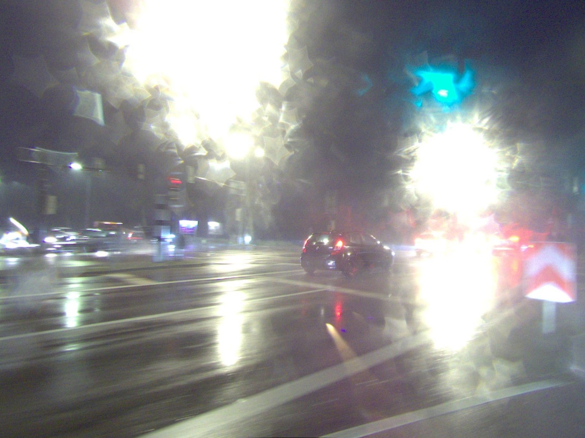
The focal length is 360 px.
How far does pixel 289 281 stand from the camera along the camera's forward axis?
9523 mm

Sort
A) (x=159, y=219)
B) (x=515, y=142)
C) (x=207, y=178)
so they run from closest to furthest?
(x=515, y=142)
(x=159, y=219)
(x=207, y=178)

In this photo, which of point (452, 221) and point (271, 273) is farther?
point (452, 221)

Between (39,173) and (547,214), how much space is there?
138 ft

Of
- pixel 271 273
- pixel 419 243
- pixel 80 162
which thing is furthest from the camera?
pixel 80 162

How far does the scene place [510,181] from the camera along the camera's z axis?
5.17m

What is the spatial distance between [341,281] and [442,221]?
32690mm

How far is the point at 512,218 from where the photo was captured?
517cm

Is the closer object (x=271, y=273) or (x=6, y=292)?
(x=6, y=292)

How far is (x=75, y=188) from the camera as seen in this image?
6671cm

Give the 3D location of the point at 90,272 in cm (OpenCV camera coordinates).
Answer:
(-615, 157, 1100)

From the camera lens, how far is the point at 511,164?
5.21 m

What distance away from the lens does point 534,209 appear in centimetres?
3520

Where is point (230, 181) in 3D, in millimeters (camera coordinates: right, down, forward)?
(-5967, -3518, 34804)

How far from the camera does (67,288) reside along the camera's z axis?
26.3ft

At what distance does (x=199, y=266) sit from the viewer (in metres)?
12.7

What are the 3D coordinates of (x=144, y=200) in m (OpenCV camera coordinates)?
(-22.85, -2.80, 55.87)

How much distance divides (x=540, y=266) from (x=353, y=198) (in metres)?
6.12

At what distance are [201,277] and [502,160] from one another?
7826 mm

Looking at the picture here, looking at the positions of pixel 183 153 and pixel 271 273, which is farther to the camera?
pixel 183 153

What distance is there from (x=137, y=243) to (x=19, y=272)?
1132 centimetres

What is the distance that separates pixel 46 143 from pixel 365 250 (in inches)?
847

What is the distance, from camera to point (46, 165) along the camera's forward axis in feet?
74.4
